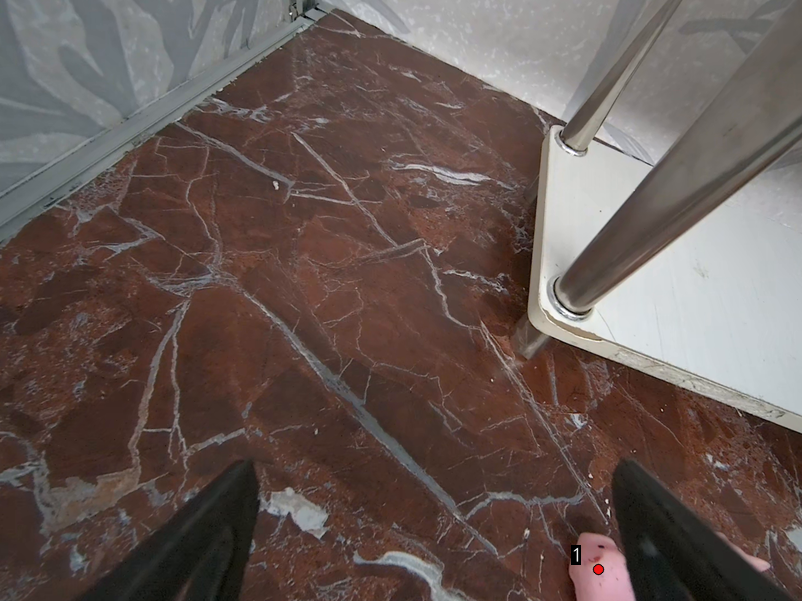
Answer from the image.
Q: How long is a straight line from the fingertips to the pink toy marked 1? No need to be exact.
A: 0.16 m.
